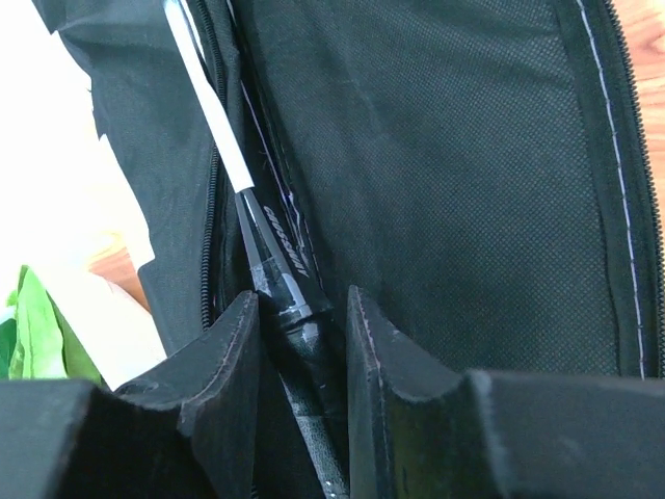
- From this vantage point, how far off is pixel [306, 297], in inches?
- Somewhere near 5.3 inches.
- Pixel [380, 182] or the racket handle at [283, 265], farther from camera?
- Pixel [380, 182] is further away.
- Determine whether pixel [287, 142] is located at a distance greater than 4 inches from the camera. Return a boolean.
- True
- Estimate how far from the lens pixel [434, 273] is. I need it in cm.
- I'd estimate 18.5 centimetres.
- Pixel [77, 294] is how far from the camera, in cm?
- 27.7 centimetres from the camera.
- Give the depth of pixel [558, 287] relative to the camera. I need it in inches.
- Estimated at 6.3 inches.
